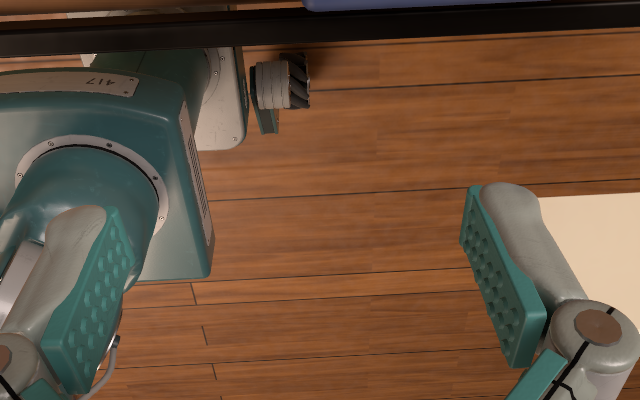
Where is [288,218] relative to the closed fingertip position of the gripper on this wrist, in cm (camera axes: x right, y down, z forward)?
(-9.4, 5.4, 167.1)

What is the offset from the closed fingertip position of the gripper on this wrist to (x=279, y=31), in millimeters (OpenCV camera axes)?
(-22, -119, 266)

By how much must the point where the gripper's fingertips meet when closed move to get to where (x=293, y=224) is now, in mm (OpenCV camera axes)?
(-79, 74, 1688)

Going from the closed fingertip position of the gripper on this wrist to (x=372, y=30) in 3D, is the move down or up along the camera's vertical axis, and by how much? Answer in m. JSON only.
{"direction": "up", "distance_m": 0.120}

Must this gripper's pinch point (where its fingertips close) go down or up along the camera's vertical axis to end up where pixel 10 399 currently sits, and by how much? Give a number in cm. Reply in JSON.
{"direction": "down", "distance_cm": 2.4}

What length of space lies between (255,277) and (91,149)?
55.37 inches

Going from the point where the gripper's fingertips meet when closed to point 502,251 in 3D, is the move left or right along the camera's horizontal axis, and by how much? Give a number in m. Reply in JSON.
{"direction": "right", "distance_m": 0.037}

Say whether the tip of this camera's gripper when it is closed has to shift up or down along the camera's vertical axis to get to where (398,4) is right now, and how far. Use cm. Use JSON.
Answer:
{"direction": "up", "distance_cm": 11.0}

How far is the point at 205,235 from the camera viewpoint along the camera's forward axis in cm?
71.2

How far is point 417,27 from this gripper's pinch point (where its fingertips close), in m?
0.304

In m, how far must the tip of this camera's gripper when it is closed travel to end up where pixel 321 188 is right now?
1.599

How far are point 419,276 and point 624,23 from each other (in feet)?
5.413

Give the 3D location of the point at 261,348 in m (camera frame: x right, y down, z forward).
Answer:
(-0.229, 0.581, 2.220)

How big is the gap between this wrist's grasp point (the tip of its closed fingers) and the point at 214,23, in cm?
29.6

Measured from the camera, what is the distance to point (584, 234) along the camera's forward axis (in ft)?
1.324

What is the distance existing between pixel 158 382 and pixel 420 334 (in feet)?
3.577

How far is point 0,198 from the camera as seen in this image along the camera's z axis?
2.090 feet

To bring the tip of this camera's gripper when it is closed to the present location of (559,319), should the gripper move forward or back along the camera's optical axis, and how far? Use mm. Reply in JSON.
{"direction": "back", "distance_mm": 33}

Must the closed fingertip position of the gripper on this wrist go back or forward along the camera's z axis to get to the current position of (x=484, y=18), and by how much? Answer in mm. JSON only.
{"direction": "forward", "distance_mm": 266}

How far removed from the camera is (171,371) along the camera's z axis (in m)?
2.293
